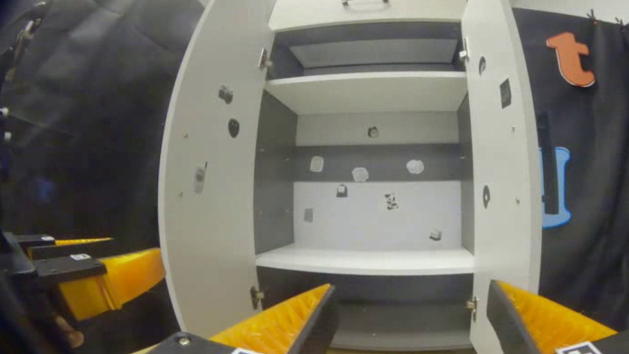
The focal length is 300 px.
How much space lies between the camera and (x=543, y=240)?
0.74 meters

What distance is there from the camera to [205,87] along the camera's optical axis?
43.9 cm

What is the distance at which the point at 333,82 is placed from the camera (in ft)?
2.12

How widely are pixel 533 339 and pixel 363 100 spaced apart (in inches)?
29.65

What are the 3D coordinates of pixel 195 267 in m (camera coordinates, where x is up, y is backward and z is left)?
(-0.152, -0.404, 0.194)

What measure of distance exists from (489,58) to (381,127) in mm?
512

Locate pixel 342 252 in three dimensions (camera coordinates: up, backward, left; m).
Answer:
(-0.231, -0.767, -0.067)

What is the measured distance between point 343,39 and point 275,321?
30.09 inches

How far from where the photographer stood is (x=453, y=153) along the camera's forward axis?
30.97 inches

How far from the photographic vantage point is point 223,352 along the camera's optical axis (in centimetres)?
8.6

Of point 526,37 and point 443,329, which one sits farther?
point 526,37

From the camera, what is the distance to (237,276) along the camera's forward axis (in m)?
0.52

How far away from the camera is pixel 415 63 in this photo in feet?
2.65

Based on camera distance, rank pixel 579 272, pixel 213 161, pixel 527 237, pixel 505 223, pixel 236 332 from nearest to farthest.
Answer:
pixel 236 332, pixel 527 237, pixel 505 223, pixel 213 161, pixel 579 272

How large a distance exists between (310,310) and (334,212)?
2.473ft

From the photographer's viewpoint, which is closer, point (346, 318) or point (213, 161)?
point (213, 161)

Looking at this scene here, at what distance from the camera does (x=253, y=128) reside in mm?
621
